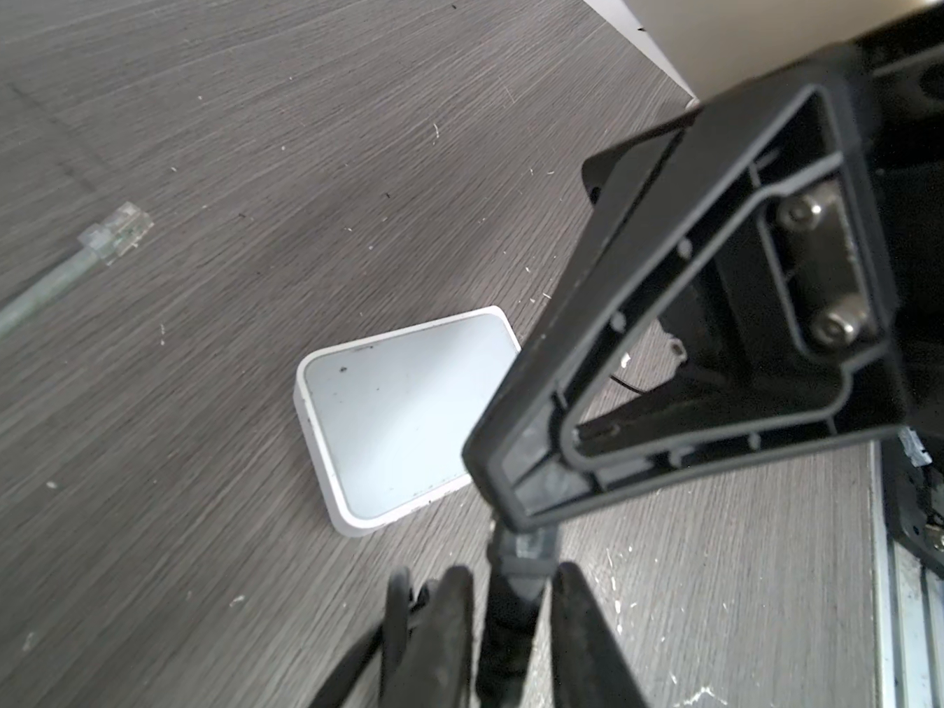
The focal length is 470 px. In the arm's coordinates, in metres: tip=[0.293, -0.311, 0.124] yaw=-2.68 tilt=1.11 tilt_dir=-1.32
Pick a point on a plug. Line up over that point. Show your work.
Plug: at (529, 545)
Going straight down, the gripper lands at: (504, 597)
Error right in the picture ≈ -0.004 m
Error up in the picture ≈ 0.004 m
Picture right, in the arm's axes = (cos(yaw), sin(yaw)) = (cos(-2.68), sin(-2.68)) = (-0.895, -0.445)
Picture up, in the arm's axes = (-sin(yaw), cos(yaw)) = (0.445, -0.895)
Move = error right × picture right + error up × picture up = -0.004 × (-0.895, -0.445) + 0.004 × (0.445, -0.895) = (0.005, -0.002) m
Goal = tip + move = (0.293, -0.311) + (0.005, -0.002) = (0.298, -0.313) m
Distance to move = √(0.005² + (-0.002)²) = 0.005 m
Already lined up (within 0.02 m)? 0.005 < 0.02, so yes
